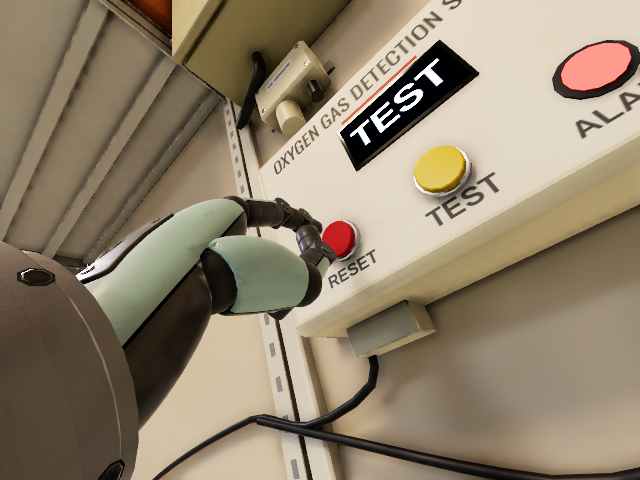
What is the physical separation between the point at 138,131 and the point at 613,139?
2.872 feet

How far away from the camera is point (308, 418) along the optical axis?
280 millimetres

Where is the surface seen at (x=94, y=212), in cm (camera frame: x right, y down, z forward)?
(-72.5, -8.8, 87.7)

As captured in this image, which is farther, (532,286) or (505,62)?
(532,286)

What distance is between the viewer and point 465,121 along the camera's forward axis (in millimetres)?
175

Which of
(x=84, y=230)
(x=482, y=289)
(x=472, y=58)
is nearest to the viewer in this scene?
(x=472, y=58)

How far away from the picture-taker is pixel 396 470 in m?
0.236

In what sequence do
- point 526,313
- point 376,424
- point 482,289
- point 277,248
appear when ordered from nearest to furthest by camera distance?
1. point 277,248
2. point 526,313
3. point 482,289
4. point 376,424

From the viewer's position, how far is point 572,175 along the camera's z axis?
13.5 cm

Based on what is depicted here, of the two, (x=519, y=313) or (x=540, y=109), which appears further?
(x=519, y=313)

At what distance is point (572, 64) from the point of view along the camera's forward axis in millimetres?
143

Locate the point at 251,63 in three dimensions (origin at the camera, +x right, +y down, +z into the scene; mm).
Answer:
(-123, -317, 489)

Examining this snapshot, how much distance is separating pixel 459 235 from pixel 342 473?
0.824 ft

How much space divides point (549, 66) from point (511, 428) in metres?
0.239

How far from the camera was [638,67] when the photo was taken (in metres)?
0.130

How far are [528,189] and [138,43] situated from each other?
0.748 metres

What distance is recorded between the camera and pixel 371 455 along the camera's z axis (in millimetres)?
252

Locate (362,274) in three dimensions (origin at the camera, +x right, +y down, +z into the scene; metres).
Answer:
(0.030, 0.024, 0.193)

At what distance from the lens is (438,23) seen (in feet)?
0.686

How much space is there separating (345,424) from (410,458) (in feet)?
0.253

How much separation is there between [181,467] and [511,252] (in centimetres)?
53.0

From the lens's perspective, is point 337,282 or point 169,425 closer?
point 337,282

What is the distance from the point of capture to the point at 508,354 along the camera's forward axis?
0.689 ft
